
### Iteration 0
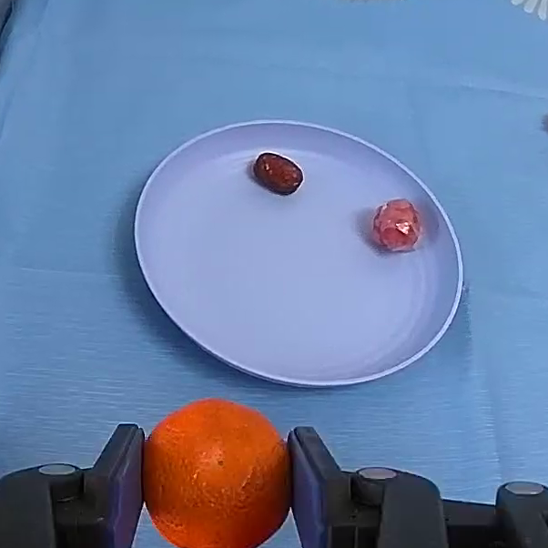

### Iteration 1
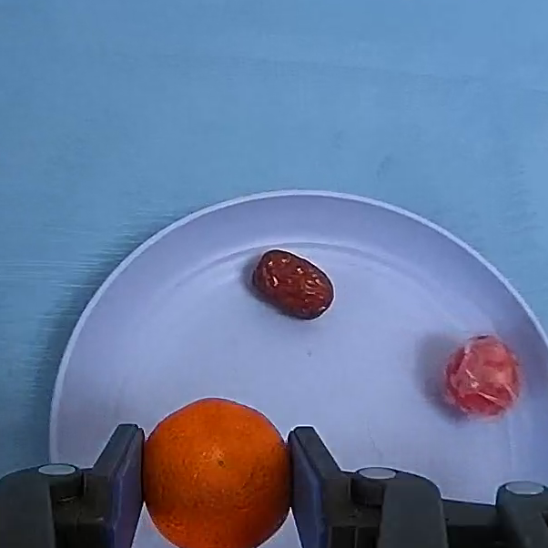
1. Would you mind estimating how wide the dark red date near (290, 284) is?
23 millimetres
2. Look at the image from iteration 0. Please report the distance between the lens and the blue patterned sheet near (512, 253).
433 millimetres
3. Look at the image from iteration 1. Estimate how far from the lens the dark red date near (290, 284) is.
260 millimetres
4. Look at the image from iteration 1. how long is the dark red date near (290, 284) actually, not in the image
33 millimetres
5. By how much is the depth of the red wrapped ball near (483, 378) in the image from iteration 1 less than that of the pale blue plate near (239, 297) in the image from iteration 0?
150 millimetres
